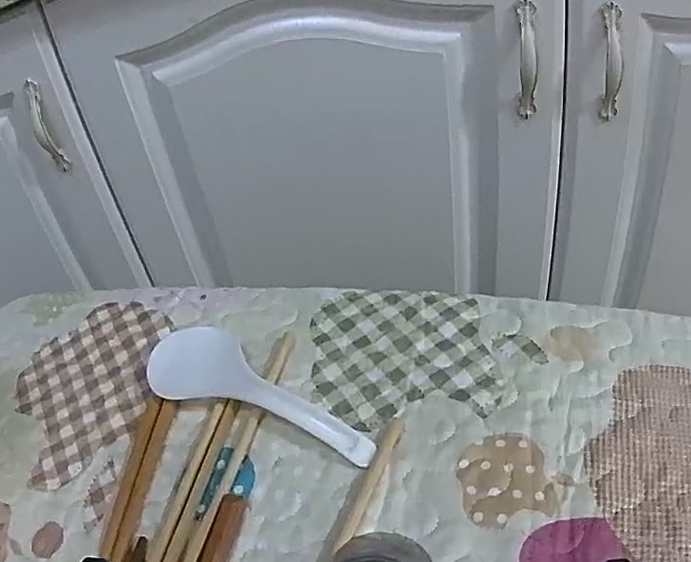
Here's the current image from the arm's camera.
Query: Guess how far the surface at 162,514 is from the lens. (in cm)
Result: approx. 25 centimetres
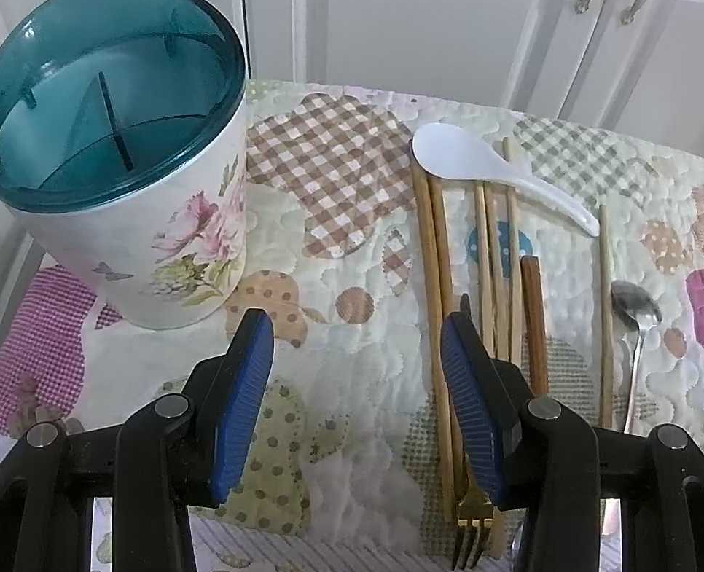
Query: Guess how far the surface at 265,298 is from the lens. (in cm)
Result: approx. 24 centimetres
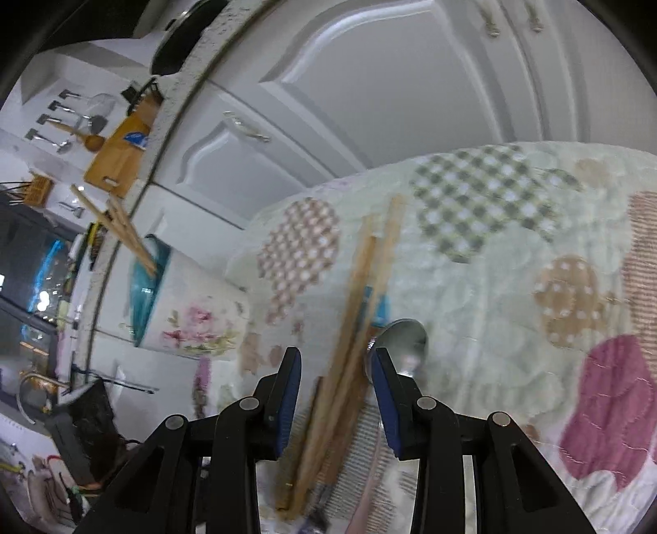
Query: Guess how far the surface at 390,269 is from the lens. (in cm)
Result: approx. 17 centimetres
